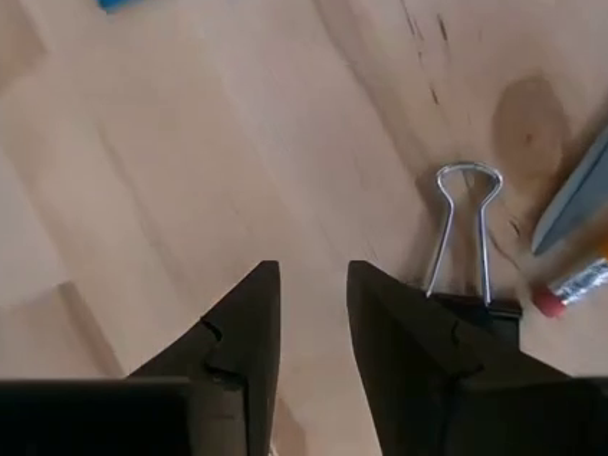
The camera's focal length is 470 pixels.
Gripper needs to face the small black clip @ (472, 297). What's the shift across and up/down? I need it in m.
Answer:
Correction is 0.041m right and 0.011m down.
